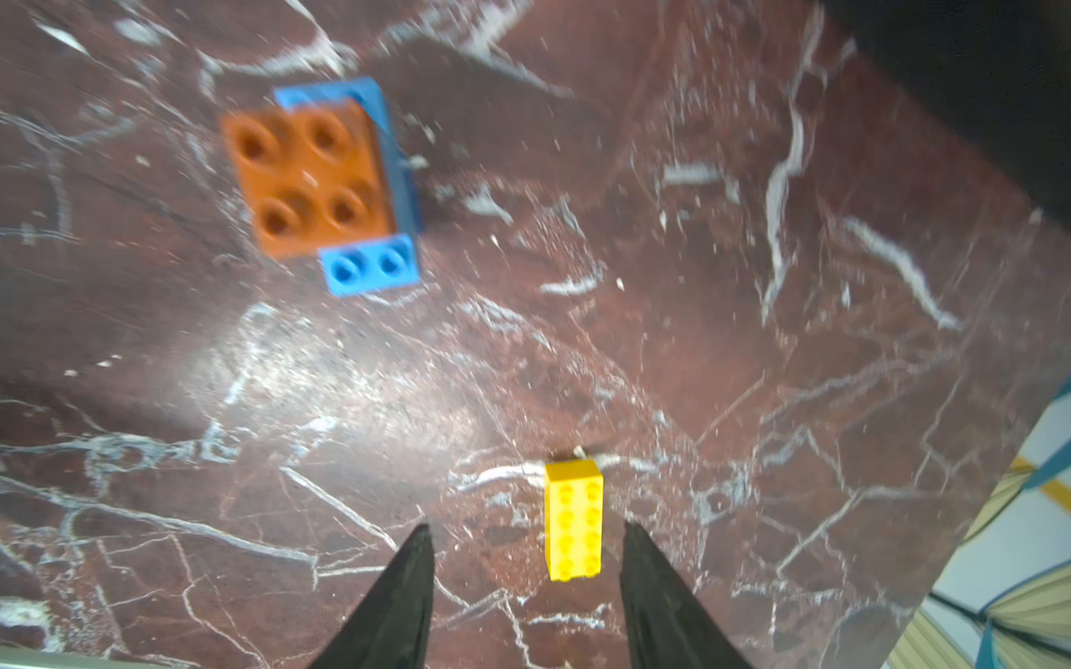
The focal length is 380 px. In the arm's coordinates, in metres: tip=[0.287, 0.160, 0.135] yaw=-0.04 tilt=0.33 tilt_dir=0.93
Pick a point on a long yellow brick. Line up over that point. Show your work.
Long yellow brick: pixel (573, 522)
Spot straight below the gripper: (488, 379)
Offset right in the image ≈ 0.049 m
Offset up in the image ≈ -0.080 m
Image right, in the arm's axes = (cos(yaw), sin(yaw)) = (cos(-0.04), sin(-0.04)) = (0.999, -0.040)
Image up, in the arm's axes = (-sin(yaw), cos(yaw)) = (0.040, 0.999)
Move = offset right × image right + offset up × image up = 0.049 × (0.999, -0.040) + (-0.080) × (0.040, 0.999) = (0.046, -0.082) m
New position = tip + move = (0.287, 0.160) + (0.046, -0.082) = (0.333, 0.078) m
Distance to move = √(0.046² + (-0.082)²) = 0.094 m
Lined up before the move (within 0.02 m)? 0.094 ≥ 0.02, so no
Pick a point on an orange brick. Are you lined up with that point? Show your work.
Orange brick: pixel (310, 180)
Spot straight below the gripper: (488, 379)
Offset right in the image ≈ -0.051 m
Offset up in the image ≈ 0.083 m
Image right, in the arm's axes = (cos(yaw), sin(yaw)) = (cos(-0.04), sin(-0.04)) = (0.999, -0.040)
Image up, in the arm's axes = (-sin(yaw), cos(yaw)) = (0.040, 0.999)
Move = offset right × image right + offset up × image up = -0.051 × (0.999, -0.040) + 0.083 × (0.040, 0.999) = (-0.048, 0.085) m
New position = tip + move = (0.287, 0.160) + (-0.048, 0.085) = (0.239, 0.245) m
Distance to move = √((-0.048)² + 0.085²) = 0.098 m
Lined up (within 0.02 m)? 0.098 ≥ 0.02, so no
